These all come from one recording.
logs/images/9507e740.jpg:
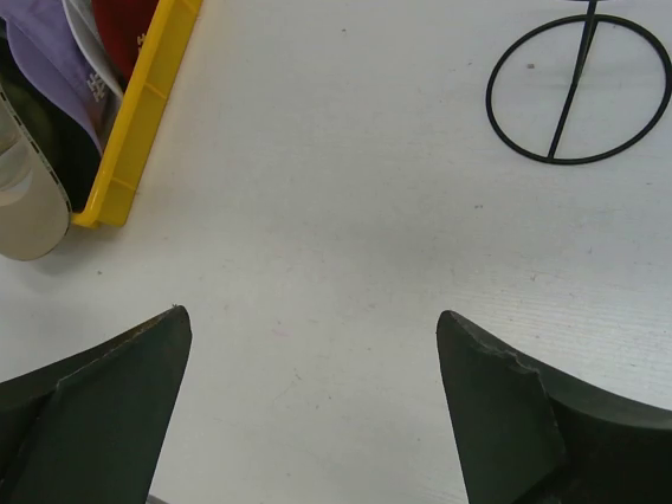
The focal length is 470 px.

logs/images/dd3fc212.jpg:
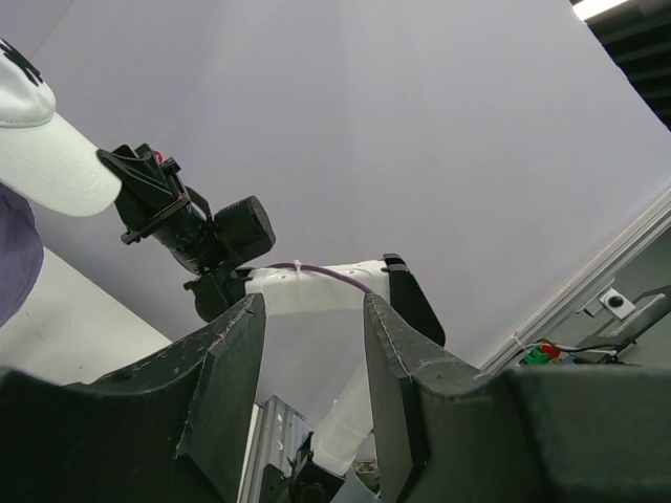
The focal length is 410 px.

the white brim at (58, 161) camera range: 0.320 meters
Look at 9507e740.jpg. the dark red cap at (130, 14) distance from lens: 0.572 meters
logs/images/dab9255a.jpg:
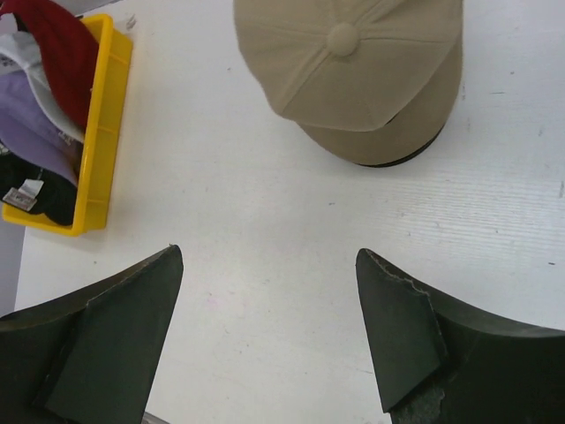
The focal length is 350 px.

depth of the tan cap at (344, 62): 0.196 meters
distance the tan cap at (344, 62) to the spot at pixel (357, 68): 0.008 meters
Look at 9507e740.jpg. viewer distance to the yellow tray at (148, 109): 0.573 meters
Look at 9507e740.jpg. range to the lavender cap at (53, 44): 0.515 meters
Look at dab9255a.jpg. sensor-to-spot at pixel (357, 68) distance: 0.198 meters
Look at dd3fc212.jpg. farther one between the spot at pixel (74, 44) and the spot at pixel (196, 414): the spot at pixel (74, 44)
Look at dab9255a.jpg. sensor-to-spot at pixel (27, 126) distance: 0.530 meters
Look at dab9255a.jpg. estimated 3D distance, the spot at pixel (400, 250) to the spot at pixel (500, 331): 0.329 meters
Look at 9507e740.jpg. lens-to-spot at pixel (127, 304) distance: 0.542 meters
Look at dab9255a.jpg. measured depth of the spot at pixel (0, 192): 0.652 meters
